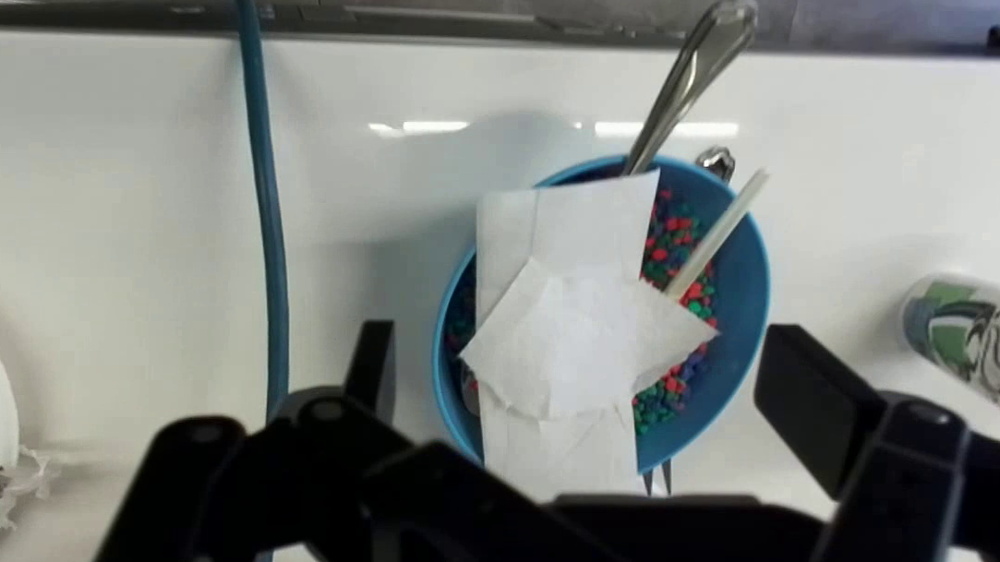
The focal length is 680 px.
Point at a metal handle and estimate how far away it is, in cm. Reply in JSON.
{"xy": [689, 82], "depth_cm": 26.6}
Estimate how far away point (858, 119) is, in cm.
39.2
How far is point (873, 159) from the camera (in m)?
0.41
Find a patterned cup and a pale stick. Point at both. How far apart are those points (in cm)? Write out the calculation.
Patterned cup: pixel (966, 330), depth ≈ 40.8 cm
Pale stick: pixel (716, 233), depth ≈ 30.9 cm
Gap in the image plane ≈ 19.6 cm
Depth gap = 40.8 − 30.9 = 9.9 cm
Total distance = √(gap in the image plane² + depth gap²) = √(19.6² + 9.9²) = 22.0 cm
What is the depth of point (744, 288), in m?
0.34
